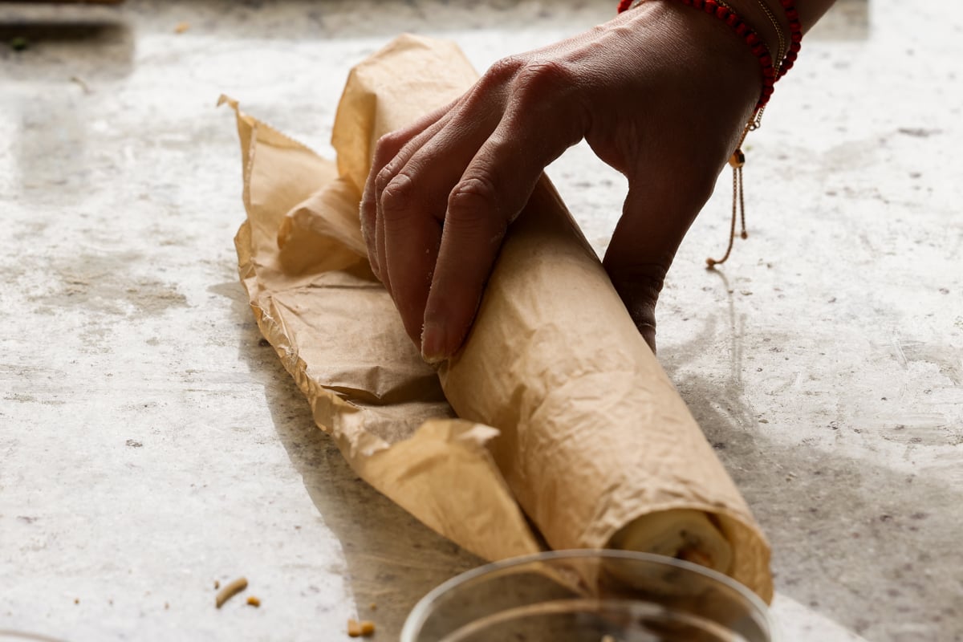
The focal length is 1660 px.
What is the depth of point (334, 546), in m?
0.553
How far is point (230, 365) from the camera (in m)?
0.654
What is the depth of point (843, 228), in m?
0.771
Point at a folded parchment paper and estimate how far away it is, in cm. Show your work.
Pixel: (507, 375)
Edges: (226, 101), (769, 598)
Size in the image = sqrt((769 - 226)^2 + (598 - 101)^2) = 736 px
Physical size: about 25.0 cm
Depth = focal length * physical size / size in the image = 1660 * 25.0 / 736 = 56.4 cm
